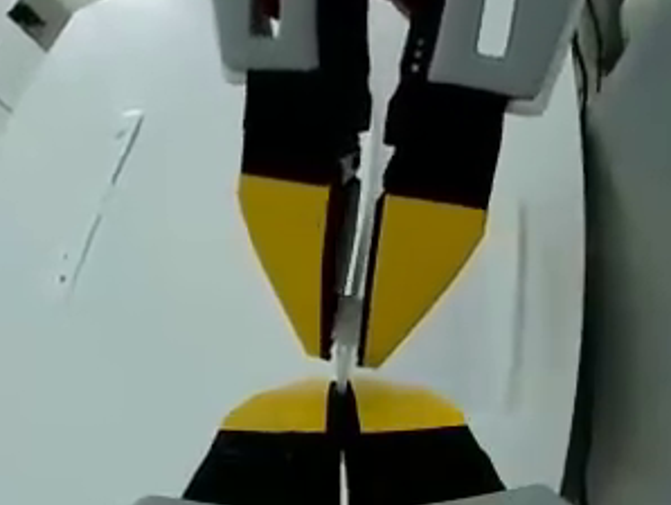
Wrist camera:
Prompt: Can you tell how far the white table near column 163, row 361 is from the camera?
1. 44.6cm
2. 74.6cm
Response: 1

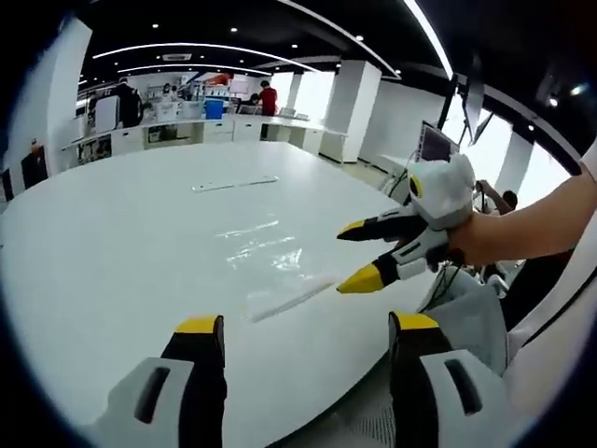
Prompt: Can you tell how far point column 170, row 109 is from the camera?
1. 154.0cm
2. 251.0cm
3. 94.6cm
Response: 1

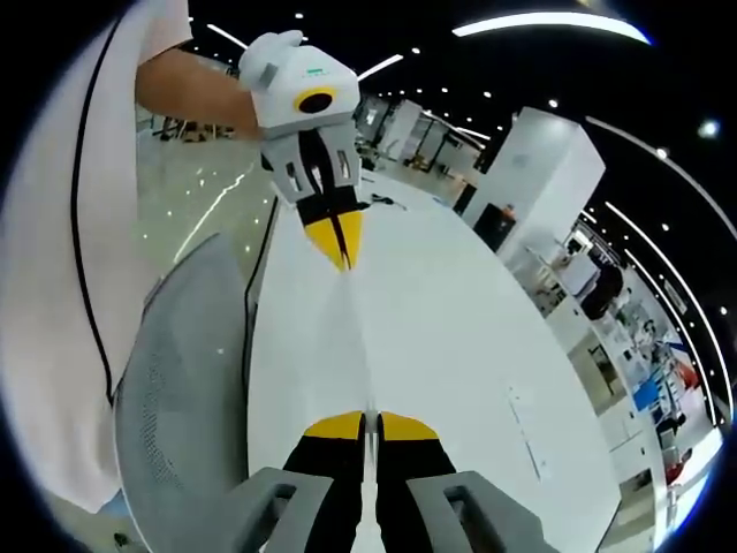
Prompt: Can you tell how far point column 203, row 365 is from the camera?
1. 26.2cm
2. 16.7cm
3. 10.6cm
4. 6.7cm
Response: 1

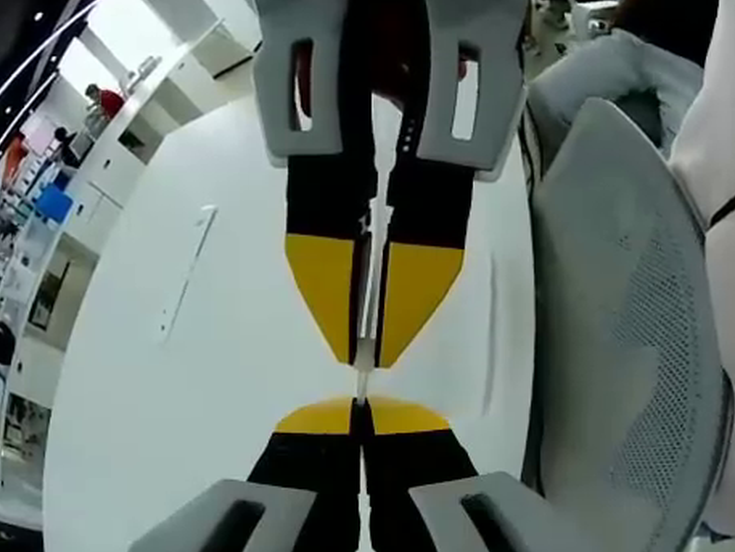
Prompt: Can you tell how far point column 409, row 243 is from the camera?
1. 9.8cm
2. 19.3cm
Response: 1

